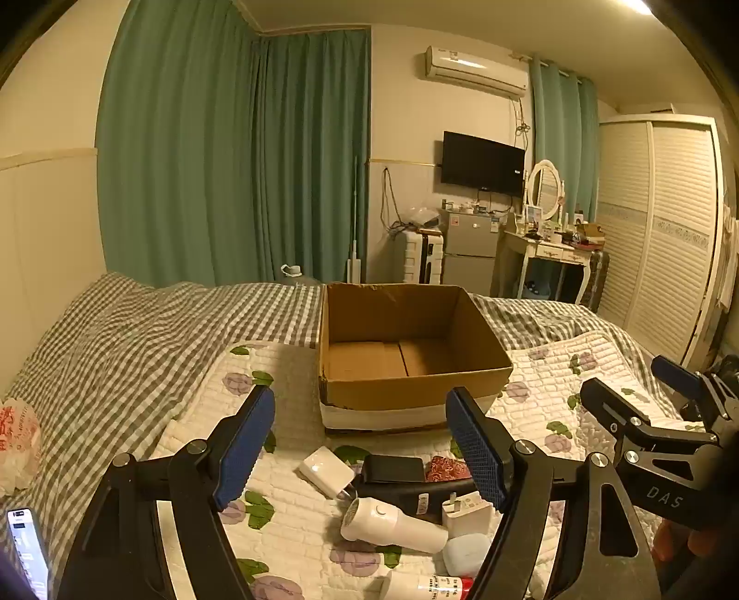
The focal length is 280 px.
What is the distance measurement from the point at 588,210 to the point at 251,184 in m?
3.047

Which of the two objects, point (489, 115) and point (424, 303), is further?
point (489, 115)

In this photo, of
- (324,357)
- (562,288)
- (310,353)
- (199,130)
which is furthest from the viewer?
(562,288)

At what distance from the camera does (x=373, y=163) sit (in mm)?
1972

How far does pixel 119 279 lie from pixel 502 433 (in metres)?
1.007

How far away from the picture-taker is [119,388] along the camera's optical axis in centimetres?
26.2

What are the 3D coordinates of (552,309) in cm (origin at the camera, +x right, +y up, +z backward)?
(50.9, 1.8, -62.0)

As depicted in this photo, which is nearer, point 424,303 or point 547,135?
point 424,303

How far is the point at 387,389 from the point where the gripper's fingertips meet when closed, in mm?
146

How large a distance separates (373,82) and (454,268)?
5.354ft

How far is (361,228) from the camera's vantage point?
2207mm

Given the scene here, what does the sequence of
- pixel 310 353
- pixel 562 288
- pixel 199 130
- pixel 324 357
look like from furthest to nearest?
1. pixel 562 288
2. pixel 199 130
3. pixel 310 353
4. pixel 324 357

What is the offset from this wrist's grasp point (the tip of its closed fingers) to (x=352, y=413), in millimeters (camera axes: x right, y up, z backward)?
(-5, -67, -156)

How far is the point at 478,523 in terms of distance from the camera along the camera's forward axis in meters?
0.207

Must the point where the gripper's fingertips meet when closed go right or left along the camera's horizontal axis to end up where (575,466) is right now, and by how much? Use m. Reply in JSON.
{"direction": "right", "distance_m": 0.071}

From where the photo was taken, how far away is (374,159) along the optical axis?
1961 mm

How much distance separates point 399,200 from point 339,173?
1.714 feet

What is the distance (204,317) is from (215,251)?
48.27 inches

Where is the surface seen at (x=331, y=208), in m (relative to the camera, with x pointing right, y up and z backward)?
(-0.212, 0.862, -2.158)

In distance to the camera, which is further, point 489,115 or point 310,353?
point 489,115

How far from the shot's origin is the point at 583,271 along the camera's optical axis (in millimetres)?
1803

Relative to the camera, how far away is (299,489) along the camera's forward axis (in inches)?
9.96

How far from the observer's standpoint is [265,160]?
195.4cm

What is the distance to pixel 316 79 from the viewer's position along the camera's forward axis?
1689 millimetres

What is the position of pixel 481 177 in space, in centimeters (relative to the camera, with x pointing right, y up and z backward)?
(97.5, 110.2, -189.9)

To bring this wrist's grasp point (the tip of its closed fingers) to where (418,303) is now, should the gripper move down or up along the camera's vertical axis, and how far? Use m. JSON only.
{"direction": "up", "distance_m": 0.055}

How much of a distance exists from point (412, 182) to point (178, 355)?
6.884 feet
